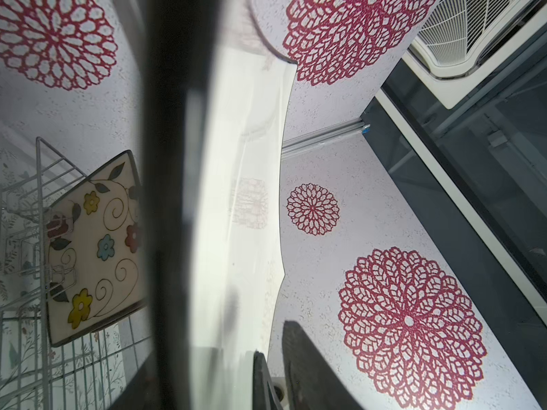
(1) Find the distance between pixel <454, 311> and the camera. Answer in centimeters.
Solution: 74.3 centimeters.
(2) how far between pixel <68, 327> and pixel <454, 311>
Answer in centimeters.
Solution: 91.6 centimeters.
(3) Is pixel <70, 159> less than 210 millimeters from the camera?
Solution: No.
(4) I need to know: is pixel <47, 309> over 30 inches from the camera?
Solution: No.
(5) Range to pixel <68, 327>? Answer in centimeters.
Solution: 28.0 centimeters.
